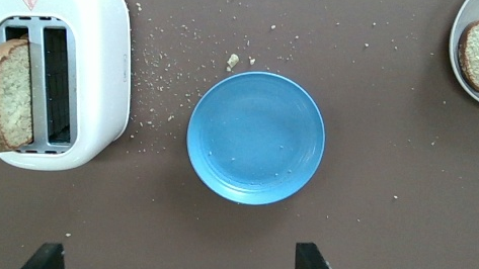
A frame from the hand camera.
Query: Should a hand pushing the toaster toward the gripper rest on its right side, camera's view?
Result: No
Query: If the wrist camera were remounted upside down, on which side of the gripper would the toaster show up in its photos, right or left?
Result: Right
